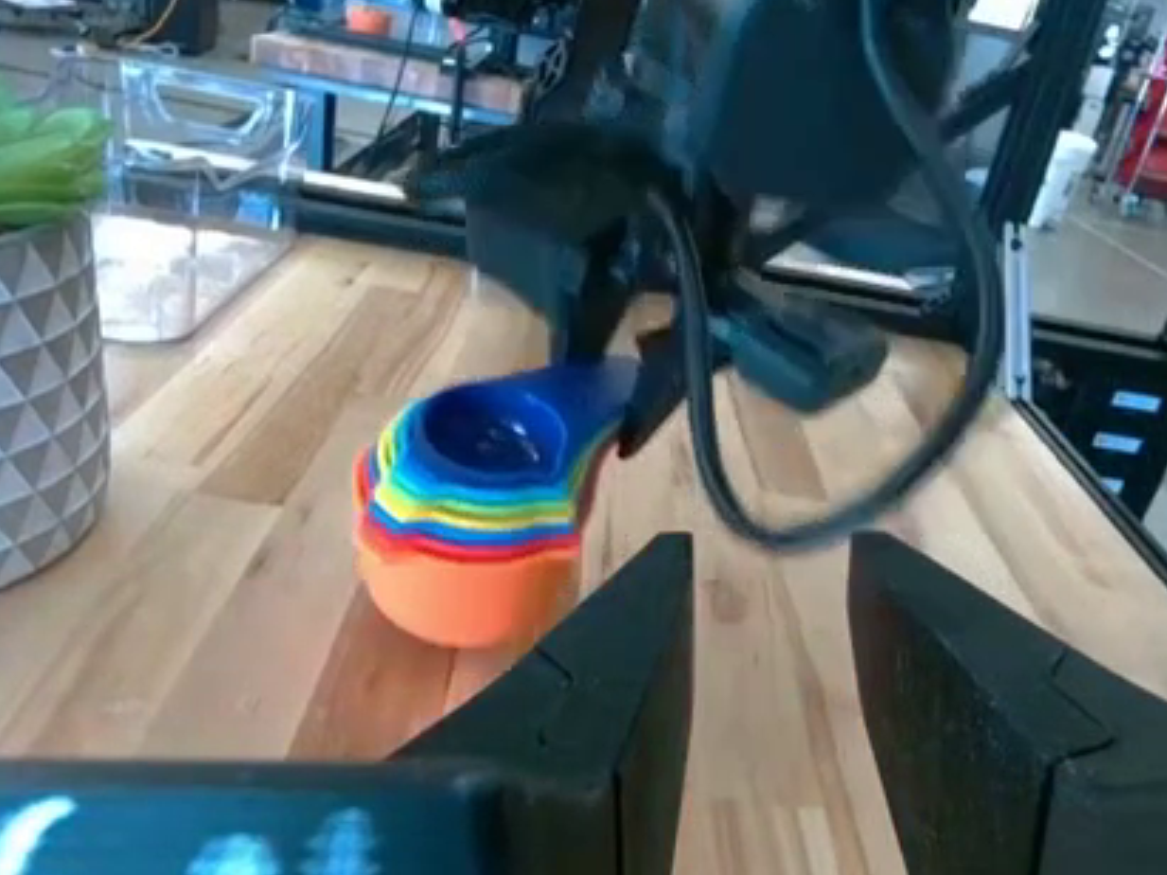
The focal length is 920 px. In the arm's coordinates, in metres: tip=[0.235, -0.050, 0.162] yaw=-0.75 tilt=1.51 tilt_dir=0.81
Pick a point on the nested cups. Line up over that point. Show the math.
Nested cups: pixel (475, 501)
Going straight down, the gripper lands: below the image
Error right in the image ≈ -0.065 m
Error up in the image ≈ 0.169 m
Image right, in the arm's axes = (cos(yaw), sin(yaw)) = (cos(-0.75), sin(-0.75)) = (0.732, -0.682)
Image up, in the arm's axes = (-sin(yaw), cos(yaw)) = (0.682, 0.732)
Move = error right × image right + error up × image up = -0.065 × (0.732, -0.682) + 0.169 × (0.682, 0.732) = (0.068, 0.168) m
New position = tip + move = (0.235, -0.050) + (0.068, 0.168) = (0.303, 0.118) m
Distance to move = √(0.068² + 0.168²) = 0.181 m
Lined up already (within 0.02 m)? 0.181 ≥ 0.02, so no
